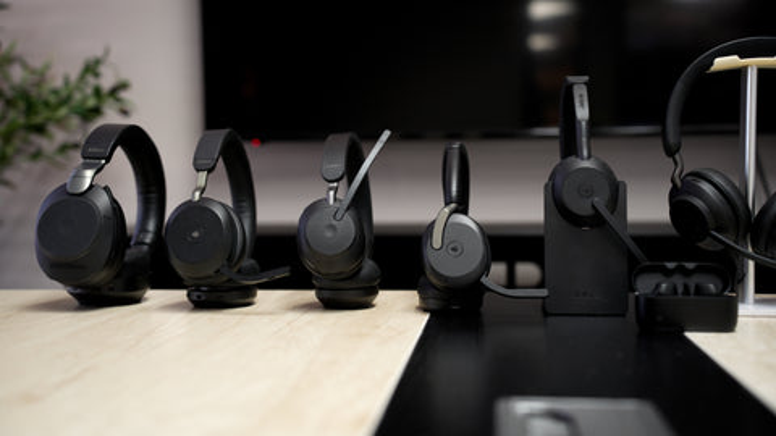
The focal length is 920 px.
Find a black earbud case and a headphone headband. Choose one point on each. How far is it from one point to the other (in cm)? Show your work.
Black earbud case: at (684, 297), depth ≈ 79.7 cm
Headphone headband: at (233, 173), depth ≈ 98.2 cm
Difference across the image ≈ 43.8 cm
Depth difference = 98.2 − 79.7 = 18.5 cm
Distance = √(difference across the image² + depth difference²) = √(43.8² + 18.5²) = 47.5 cm
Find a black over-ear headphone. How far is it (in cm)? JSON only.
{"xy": [102, 223], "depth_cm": 87.7}
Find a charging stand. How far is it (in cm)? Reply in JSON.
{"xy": [584, 264], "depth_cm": 86.2}
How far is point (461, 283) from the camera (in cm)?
84.9
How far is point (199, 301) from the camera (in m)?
0.906
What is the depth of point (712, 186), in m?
0.845
